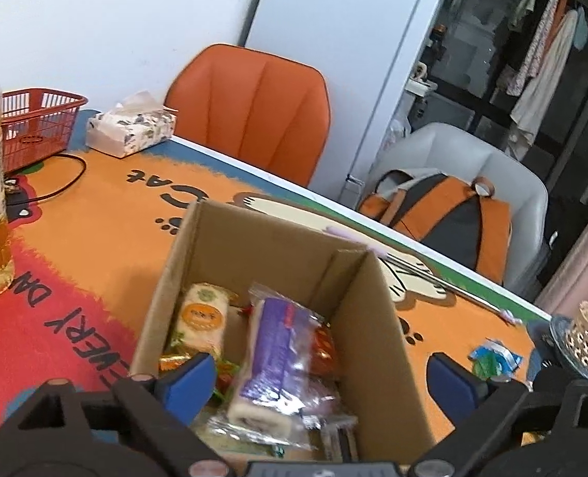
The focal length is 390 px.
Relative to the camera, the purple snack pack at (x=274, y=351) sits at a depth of 9.5 in.
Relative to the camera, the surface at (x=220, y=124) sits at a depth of 42.9 in.
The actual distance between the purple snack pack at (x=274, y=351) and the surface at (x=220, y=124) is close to 37.9 in.
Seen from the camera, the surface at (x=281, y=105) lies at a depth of 42.7 in.
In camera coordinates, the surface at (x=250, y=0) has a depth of 43.0 in.
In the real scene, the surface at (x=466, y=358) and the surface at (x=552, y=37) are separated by 99.1 in, point to point.
